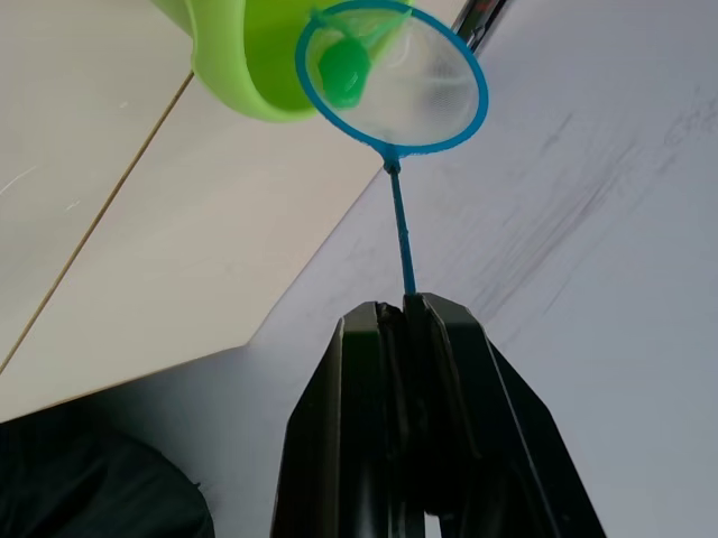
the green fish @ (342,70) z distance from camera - 16.9 centimetres
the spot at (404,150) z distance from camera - 17.3 centimetres
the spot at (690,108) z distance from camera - 51.5 centimetres
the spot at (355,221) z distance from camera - 60.0 centimetres
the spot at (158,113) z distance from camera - 25.1 centimetres
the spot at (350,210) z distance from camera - 60.9 centimetres
